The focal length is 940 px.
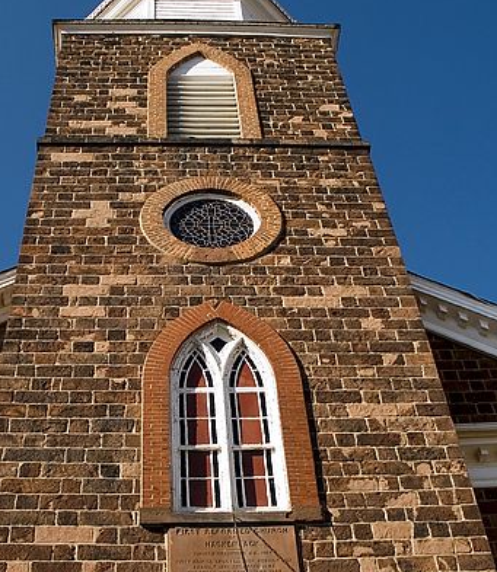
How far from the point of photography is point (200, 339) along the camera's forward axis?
1036 cm

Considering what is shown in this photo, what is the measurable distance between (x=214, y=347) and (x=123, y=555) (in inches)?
111

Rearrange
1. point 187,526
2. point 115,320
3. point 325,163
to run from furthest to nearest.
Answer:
point 325,163 → point 115,320 → point 187,526

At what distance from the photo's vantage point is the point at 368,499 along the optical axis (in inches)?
346

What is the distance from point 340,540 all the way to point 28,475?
116 inches

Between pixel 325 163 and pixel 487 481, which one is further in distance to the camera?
pixel 325 163

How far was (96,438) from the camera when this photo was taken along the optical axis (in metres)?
9.17

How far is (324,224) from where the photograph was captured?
11950 mm

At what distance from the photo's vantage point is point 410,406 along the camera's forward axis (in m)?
9.69

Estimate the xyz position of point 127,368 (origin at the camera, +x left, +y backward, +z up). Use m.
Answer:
(1.27, -9.85, -0.87)

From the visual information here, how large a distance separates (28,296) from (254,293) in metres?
2.56

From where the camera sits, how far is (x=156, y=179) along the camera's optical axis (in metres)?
12.6

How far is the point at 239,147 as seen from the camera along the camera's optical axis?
1324 cm

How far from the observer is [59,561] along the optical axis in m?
8.11

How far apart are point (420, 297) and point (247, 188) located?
9.37ft

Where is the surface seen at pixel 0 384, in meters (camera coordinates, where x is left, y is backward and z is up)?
(2.51, -9.55, -1.01)

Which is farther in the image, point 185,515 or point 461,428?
point 461,428

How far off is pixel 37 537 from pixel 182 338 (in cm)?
280

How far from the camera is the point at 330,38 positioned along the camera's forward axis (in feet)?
53.3

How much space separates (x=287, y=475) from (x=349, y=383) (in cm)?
143

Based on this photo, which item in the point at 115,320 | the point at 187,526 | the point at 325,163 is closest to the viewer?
the point at 187,526

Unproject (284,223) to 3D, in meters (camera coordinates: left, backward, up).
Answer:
(-0.46, -11.91, 0.79)

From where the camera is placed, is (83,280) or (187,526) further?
(83,280)
